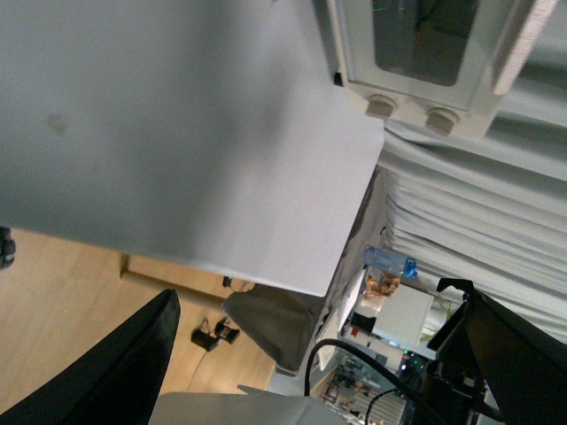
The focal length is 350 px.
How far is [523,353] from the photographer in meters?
0.08

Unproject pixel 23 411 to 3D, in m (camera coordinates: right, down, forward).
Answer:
(-0.045, 0.034, 0.061)

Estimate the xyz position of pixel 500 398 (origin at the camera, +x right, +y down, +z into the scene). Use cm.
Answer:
(5.2, 4.4, 8.5)

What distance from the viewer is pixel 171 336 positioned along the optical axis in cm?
9.7

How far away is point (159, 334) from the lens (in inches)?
3.44

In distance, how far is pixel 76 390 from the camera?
0.07 metres

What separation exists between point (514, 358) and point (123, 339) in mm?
88

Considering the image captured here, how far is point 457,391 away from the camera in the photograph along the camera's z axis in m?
0.33

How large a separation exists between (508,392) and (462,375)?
0.30m

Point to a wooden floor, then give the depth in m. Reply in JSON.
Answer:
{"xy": [53, 293], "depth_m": 1.314}

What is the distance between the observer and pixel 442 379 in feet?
1.10

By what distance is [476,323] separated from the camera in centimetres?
9.4

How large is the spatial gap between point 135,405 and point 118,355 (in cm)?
1.5

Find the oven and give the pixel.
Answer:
(434, 62)

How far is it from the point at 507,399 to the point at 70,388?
9.5cm

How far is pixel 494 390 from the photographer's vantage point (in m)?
0.09
